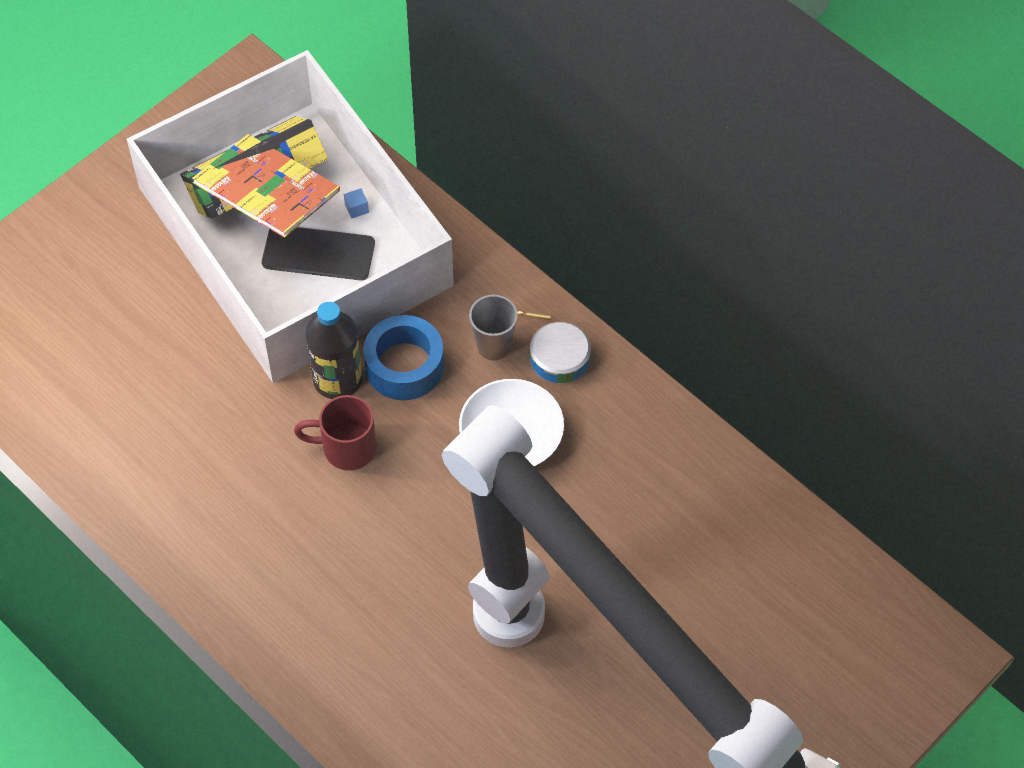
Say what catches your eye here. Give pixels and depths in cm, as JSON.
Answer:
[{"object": "cup", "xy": [493, 325], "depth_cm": 300.5}, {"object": "mug", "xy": [344, 432], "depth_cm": 293.5}]

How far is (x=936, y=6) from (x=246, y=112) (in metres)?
1.834

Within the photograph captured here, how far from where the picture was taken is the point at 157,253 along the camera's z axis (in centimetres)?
308.9

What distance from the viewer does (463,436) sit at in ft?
7.971

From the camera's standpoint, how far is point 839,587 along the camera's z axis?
2.823m

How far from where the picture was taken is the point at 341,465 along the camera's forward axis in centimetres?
290.0

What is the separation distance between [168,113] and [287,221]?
1.194 ft

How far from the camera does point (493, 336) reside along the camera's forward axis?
2.924 meters

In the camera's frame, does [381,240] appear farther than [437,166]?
No

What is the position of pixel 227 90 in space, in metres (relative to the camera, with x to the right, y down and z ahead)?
(-0.414, -0.428, 3.089)

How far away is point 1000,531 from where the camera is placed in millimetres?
3282

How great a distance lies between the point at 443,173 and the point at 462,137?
6.72 inches

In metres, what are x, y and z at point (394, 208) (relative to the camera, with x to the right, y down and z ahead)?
(-0.172, -0.257, 3.109)

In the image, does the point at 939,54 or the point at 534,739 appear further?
the point at 939,54

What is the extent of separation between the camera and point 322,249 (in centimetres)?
308.0

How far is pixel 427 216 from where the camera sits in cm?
298.3

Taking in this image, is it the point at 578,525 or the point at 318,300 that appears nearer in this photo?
the point at 578,525

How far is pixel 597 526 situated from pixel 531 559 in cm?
20.1
